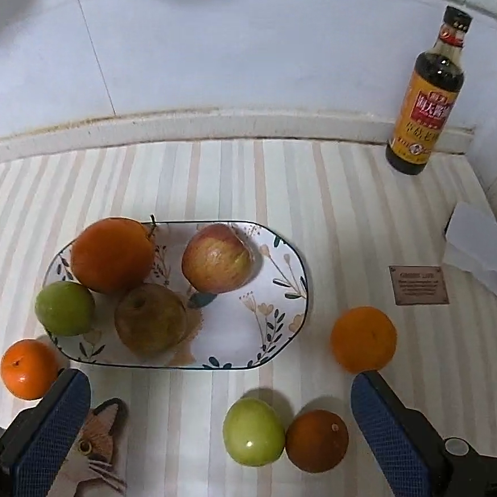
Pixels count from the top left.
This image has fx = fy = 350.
the red apple at column 216, row 263 grasp width (cm) ... 6
the red apple at column 216, row 263/the dark orange fruit at column 318, row 435 farther from lens ... red apple
